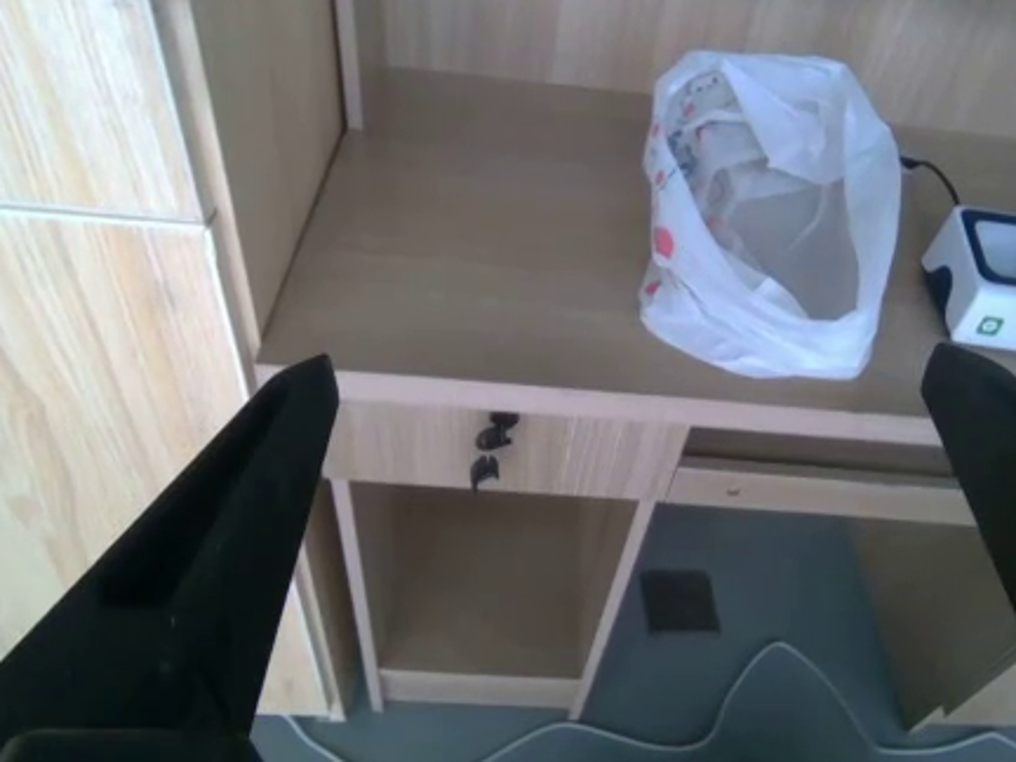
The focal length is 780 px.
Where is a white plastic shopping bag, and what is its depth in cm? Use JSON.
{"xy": [767, 208], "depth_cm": 64.6}
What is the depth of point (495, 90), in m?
0.755
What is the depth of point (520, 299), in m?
0.568
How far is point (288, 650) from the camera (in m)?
0.788
